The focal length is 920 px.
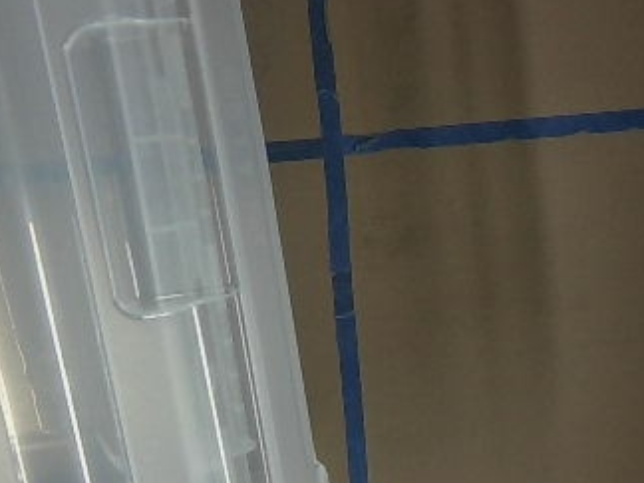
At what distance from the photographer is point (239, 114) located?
294mm

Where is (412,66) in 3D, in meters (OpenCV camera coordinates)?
(0.043, -0.083, 0.451)

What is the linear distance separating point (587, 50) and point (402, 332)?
162mm

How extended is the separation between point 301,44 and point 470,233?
122 millimetres

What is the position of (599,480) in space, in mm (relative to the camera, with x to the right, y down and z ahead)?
(145, 125, 473)

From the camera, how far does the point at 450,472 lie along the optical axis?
0.473 meters

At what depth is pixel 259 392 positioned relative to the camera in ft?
1.010

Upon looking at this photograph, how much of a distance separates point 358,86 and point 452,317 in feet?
0.402

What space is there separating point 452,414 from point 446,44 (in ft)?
0.602

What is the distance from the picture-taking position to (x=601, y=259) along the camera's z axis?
1.509 feet

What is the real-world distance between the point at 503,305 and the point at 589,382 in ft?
0.200

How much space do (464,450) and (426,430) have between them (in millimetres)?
23

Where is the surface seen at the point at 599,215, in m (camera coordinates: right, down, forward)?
(0.137, -0.013, 0.458)

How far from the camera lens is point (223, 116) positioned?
0.962 feet

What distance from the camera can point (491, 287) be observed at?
1.517 feet

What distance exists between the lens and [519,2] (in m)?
0.447

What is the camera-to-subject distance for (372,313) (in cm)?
46.4

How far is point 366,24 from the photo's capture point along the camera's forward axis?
1.472 ft
